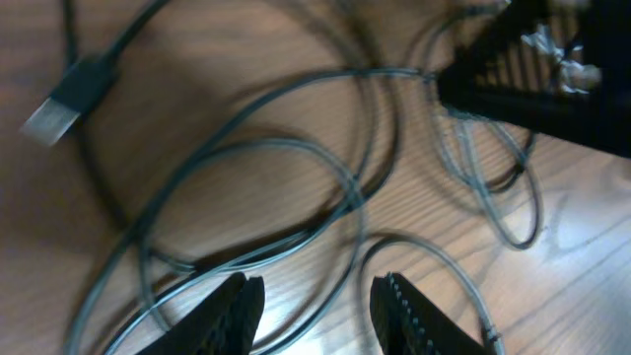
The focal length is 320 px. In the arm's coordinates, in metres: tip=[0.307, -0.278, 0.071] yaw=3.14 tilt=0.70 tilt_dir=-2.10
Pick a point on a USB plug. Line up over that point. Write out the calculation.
USB plug: pixel (75, 98)
Going straight down, the gripper lands at: (257, 261)
Error right in the image ~ -0.085 m
Error up in the image ~ 0.075 m
Image right, in the arm's axes = (cos(yaw), sin(yaw)) = (cos(3.14), sin(3.14)) = (-1.000, 0.002)
Image up, in the arm's axes = (-sin(yaw), cos(yaw)) = (-0.002, -1.000)
Move = error right * image right + error up * image up = -0.085 * (-1.000, 0.002) + 0.075 * (-0.002, -1.000) = (0.085, -0.075) m
Goal = tip + move = (0.307, -0.278) + (0.085, -0.075) = (0.392, -0.353) m
Distance to move = sqrt(0.085**2 + (-0.075)**2) = 0.113 m
Lined up already (within 0.02 m)? 0.113 >= 0.02, so no
